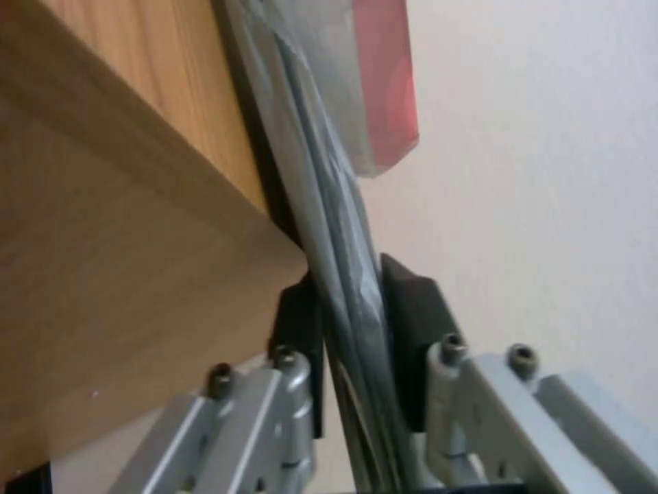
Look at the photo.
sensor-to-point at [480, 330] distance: 317mm
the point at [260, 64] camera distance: 100mm
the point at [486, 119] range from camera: 346mm
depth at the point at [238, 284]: 145mm
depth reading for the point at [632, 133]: 318mm
